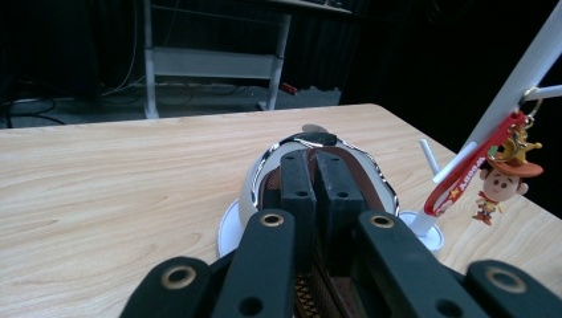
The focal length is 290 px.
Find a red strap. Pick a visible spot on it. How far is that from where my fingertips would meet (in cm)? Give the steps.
Where the fingertips would meet: at (305, 178), depth ≈ 11.4 cm
Red strap: at (447, 192), depth ≈ 25.4 cm
Ahead = object depth - fingertip depth = 25.4 - 11.4 = 14.0 cm
Right of the fingertips ≈ 13.8 cm
Down from the fingertips ≈ 2.2 cm
Distance = √(ahead² + right² + down²) = √(14.0² + 13.8² + 2.2²) = 19.8 cm
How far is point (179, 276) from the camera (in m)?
0.06
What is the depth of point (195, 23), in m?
1.54
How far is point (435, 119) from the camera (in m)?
1.21
